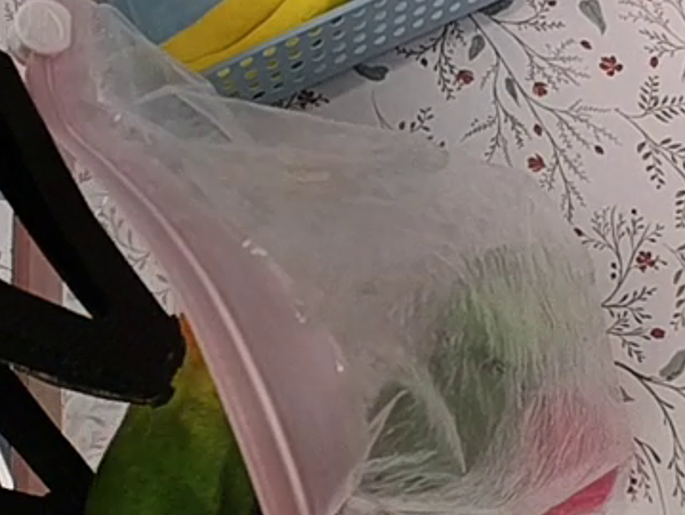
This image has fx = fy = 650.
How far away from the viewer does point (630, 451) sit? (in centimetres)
That's 36.2 centimetres.
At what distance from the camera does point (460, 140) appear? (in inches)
I'd estimate 16.5 inches.
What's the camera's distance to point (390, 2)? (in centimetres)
Somewhere near 37.5 centimetres.
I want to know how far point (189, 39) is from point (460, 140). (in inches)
Just about 7.6 inches.
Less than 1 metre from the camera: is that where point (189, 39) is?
Yes.
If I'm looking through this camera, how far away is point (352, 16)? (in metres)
Point (352, 16) sits about 0.367 metres away.
